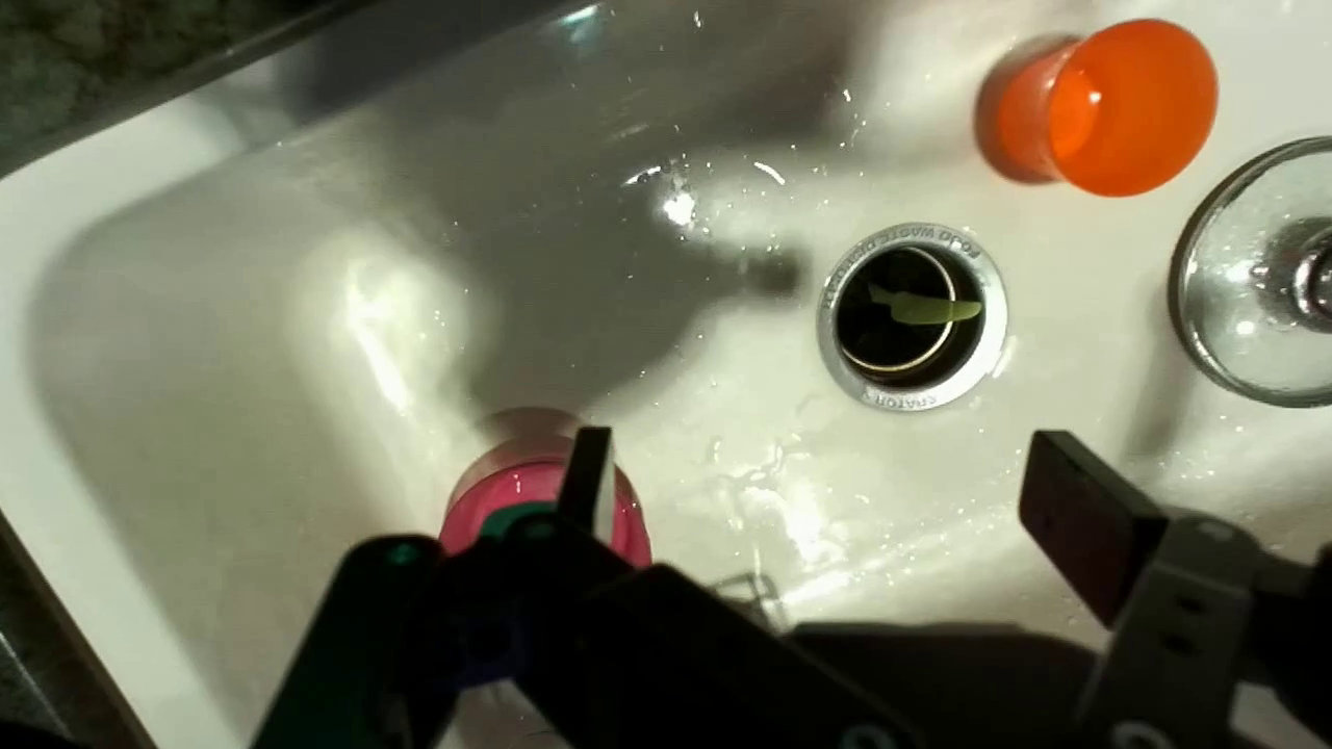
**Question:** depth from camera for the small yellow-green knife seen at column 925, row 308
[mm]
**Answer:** 456 mm

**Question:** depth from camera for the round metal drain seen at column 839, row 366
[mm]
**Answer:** 461 mm

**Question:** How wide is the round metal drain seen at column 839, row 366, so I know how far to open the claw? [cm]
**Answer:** 11.2 cm

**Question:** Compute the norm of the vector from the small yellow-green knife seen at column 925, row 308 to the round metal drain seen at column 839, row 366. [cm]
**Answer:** 6.1 cm

